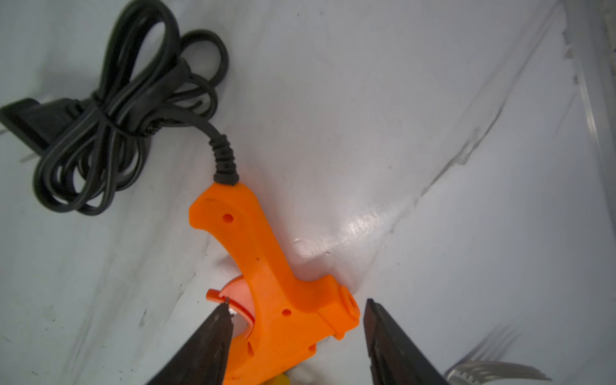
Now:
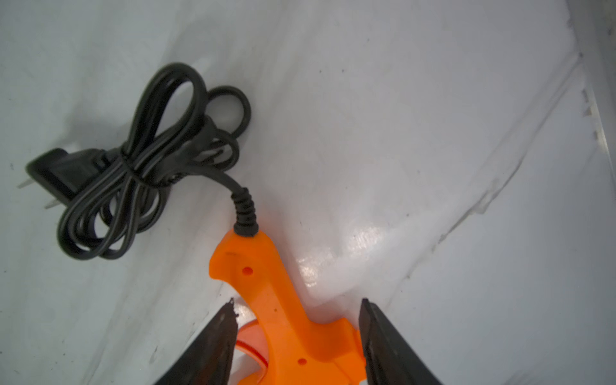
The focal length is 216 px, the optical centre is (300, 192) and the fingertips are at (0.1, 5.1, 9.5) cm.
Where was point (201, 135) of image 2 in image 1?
[173, 71]
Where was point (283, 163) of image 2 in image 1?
[263, 114]
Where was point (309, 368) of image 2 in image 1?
[294, 318]
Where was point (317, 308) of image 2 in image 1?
[302, 265]
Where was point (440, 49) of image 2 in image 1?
out of view
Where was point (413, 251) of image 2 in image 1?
[395, 204]
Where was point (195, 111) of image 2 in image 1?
[167, 49]
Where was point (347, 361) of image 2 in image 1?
[331, 311]
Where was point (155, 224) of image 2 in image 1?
[136, 180]
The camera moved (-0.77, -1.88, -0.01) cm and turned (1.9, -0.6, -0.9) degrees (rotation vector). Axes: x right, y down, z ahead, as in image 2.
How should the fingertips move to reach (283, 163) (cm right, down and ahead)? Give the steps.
Same point in image 1: (263, 114)
Lens distortion: small
Without the rotation = (263, 114) rotated by (-1.9, 0.6, 0.9) degrees = (267, 122)
Parallax in y = 122 − 163 = -41 px
Pixels from centre = 122 − 192 = -70 px
Depth = (focal length × move down − pixels from centre × move ahead) / parallax = (216 × (-1.88) − (-70) × (-0.01)) / (-41) = (-406.08 − 0.7) / (-41) = -406.78 / (-41) = 9.9 cm
Right of the camera = (x − centre x) × depth / focal length = (283 − 300) × 9.9 / 216 = -0.8 cm
Down from the camera = (y − centre y) × depth / focal length = (163 − 192) × 9.9 / 216 = -1.3 cm
From the fingertips = (right, down, depth) − fingertips = (-0.8, -1.3, 9.9) − (0.1, 5.1, 9.5) = (-0.9, -6.4, 0.4) cm
If I closed now, would that point be between the fingertips? no
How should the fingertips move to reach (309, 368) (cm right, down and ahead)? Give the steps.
Same point in image 1: (294, 318)
Lens distortion: small
Without the rotation = (294, 318) rotated by (-1.9, 0.6, 0.9) degrees = (294, 328)
Parallax in y = 328 − 368 = -40 px
Pixels from centre = 328 − 192 = 136 px
Depth = (focal length × move down − pixels from centre × move ahead) / parallax = (216 × (-1.88) − 136 × (-0.01)) / (-40) = (-406.08 − (-1.36)) / (-40) = -404.72 / (-40) = 10.1 cm
Right of the camera ≈ 0.5 cm
Down from the camera ≈ 7.7 cm
From the fingertips = (right, down, depth) − fingertips = (0.5, 7.7, 10.1) − (0.1, 5.1, 9.5) = (0.4, 2.6, 0.6) cm
If I closed now, would that point be between the fingertips? no
